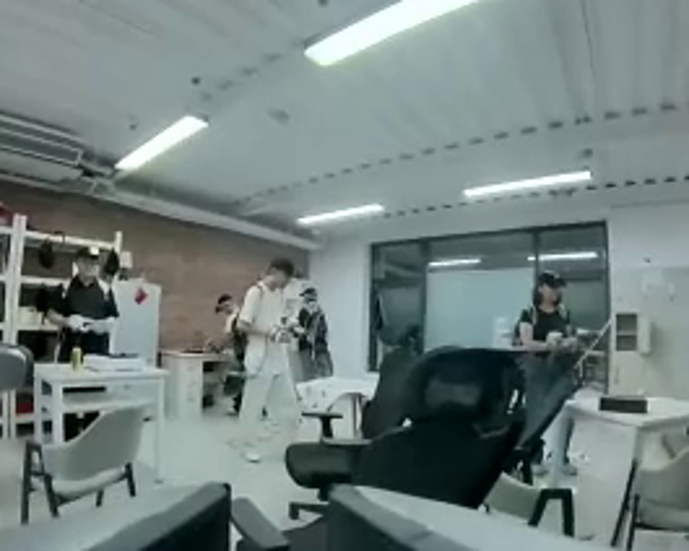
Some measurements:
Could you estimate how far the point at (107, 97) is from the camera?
Somewhere near 8.6 ft.
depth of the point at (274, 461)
Looks like 9.9 ft.
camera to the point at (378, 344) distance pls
Approximately 16.3 ft.
